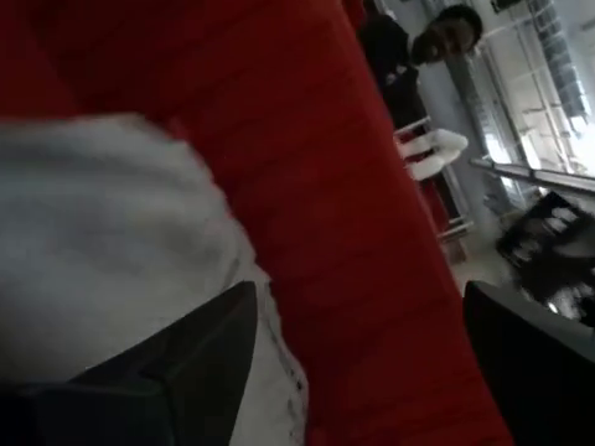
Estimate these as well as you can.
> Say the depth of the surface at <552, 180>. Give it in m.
Approx. 3.297 m
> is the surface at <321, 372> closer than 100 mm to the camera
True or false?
False
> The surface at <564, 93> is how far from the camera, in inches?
Approx. 129.4 in
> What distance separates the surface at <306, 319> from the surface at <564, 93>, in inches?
Approx. 154.7 in
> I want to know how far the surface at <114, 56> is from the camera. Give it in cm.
Approx. 29.8 cm
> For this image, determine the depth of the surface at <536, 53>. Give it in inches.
Approx. 135.2 in
